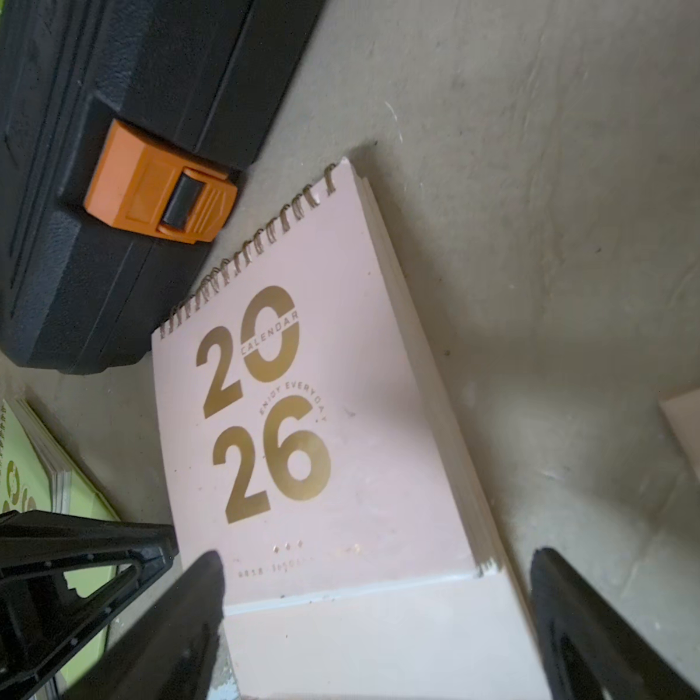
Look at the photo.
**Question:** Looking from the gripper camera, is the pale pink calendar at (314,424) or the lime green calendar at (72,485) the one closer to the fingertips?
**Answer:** The pale pink calendar.

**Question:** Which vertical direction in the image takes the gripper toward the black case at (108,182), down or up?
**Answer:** Up.

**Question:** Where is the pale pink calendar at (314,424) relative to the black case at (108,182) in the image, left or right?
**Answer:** Right.

